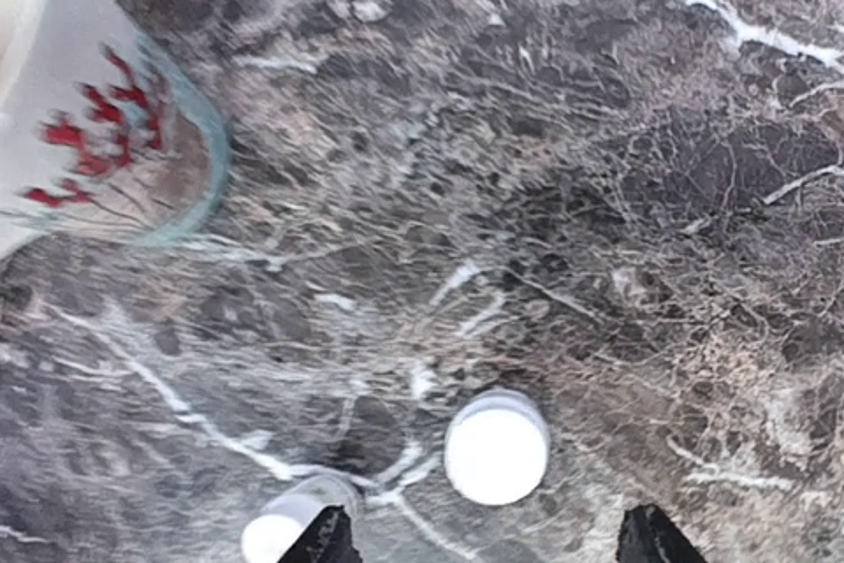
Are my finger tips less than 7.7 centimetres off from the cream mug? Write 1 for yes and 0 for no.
0
